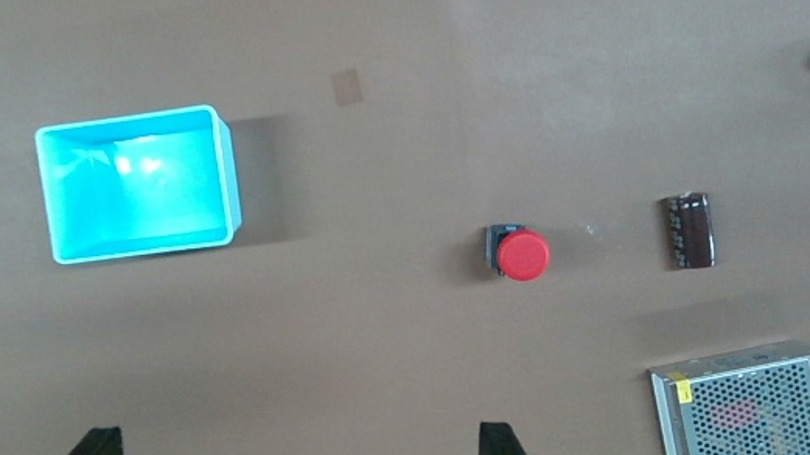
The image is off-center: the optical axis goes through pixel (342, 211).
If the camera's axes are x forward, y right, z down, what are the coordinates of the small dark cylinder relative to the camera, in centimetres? 50.0, 29.0, 1.8
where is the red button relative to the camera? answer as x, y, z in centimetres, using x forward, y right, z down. 45.3, 13.2, 3.2
